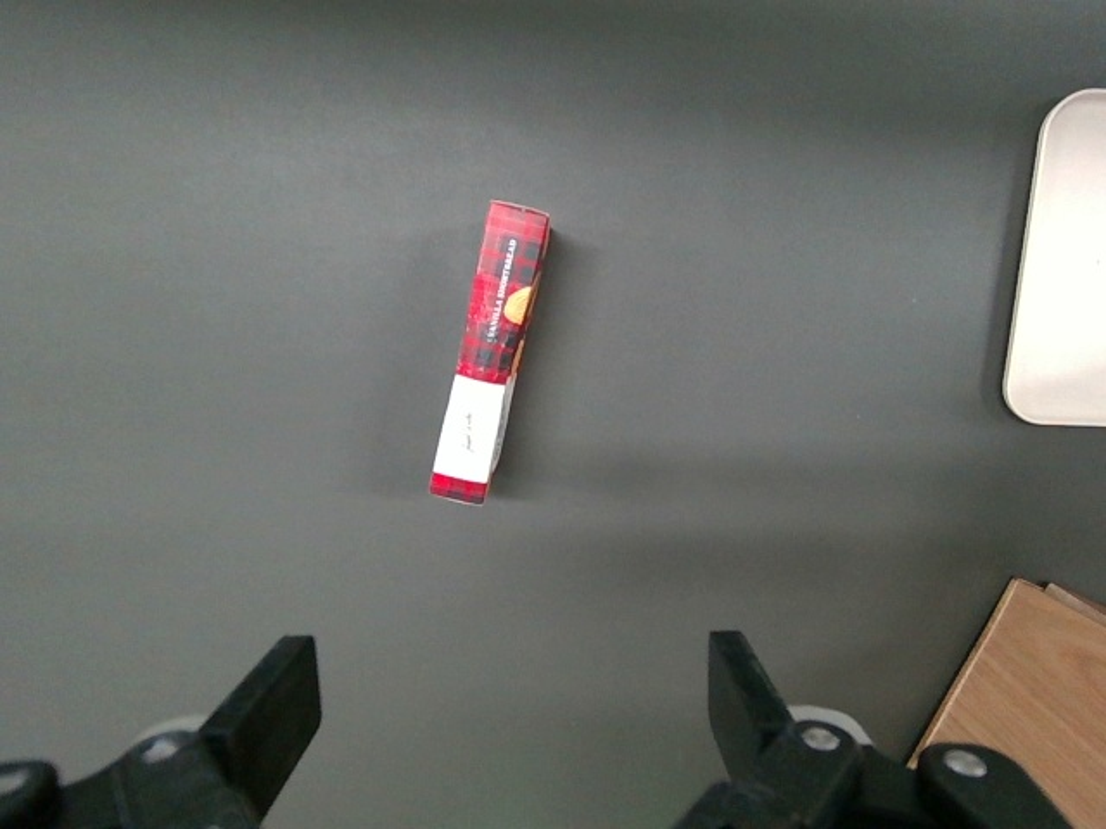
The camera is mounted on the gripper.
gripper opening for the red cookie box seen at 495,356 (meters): 0.043
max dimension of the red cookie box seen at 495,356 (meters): 0.225
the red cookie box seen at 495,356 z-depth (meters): 0.456
